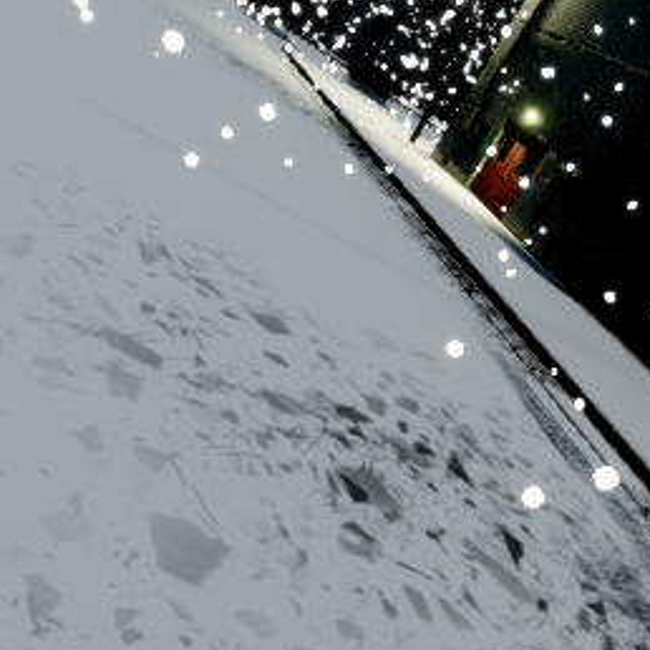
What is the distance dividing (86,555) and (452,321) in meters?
7.90

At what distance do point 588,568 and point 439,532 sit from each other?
1.65m

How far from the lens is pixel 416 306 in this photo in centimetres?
1043

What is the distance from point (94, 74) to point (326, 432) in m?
7.54

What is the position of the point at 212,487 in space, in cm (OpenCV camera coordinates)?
(-59, 90, 437)

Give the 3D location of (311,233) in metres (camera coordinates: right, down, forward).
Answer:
(-0.11, -1.09, 10.64)

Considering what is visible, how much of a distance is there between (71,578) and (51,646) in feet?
1.22

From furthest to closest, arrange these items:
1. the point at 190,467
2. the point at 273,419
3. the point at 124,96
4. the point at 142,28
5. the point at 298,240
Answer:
the point at 142,28
the point at 124,96
the point at 298,240
the point at 273,419
the point at 190,467

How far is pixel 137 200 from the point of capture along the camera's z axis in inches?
314

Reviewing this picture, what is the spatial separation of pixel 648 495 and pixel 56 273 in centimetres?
647

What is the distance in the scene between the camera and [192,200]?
897cm

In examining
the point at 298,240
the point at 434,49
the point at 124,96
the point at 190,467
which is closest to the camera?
the point at 190,467

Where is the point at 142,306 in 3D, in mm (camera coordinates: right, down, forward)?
(-1249, -84, 5962)

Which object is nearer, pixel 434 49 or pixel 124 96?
pixel 124 96

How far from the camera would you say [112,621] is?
3190 mm

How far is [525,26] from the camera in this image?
25.8 m

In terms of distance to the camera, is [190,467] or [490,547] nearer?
[190,467]

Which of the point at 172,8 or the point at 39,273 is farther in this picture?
the point at 172,8

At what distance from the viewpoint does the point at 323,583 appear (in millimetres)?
4097

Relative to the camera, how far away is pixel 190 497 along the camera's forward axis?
419 centimetres

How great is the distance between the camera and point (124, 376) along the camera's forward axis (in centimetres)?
493

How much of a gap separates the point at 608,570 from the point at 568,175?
53.3ft

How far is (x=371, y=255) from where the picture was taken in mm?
11451
